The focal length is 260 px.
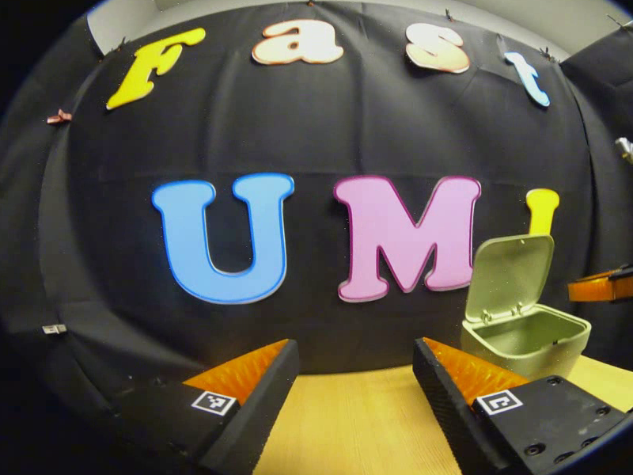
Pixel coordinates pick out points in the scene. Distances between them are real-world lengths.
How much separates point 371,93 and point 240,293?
0.580m

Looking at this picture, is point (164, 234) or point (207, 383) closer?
point (207, 383)

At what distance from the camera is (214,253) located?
516mm

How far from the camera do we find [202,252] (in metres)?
0.510

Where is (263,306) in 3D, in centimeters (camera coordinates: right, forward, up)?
(-12.4, 55.4, -17.9)

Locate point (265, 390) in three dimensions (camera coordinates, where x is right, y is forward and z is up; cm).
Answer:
(-2.4, 8.8, -7.3)

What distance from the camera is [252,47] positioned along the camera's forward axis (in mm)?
454

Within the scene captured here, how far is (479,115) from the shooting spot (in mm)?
456

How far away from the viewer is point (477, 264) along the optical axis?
348mm

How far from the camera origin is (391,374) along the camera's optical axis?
0.597 metres

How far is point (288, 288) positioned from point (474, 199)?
1.577ft

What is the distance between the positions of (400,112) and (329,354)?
0.682m

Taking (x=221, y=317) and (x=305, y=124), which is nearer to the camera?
(x=305, y=124)

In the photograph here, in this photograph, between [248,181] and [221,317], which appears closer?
[248,181]

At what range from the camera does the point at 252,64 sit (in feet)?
1.517

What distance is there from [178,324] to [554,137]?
1236 mm

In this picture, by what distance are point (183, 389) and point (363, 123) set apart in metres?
0.553

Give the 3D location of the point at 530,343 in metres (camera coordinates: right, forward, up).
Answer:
(0.449, 0.354, -0.275)

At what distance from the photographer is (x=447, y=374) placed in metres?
0.088

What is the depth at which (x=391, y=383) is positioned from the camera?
549 mm

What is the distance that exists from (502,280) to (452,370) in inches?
14.88
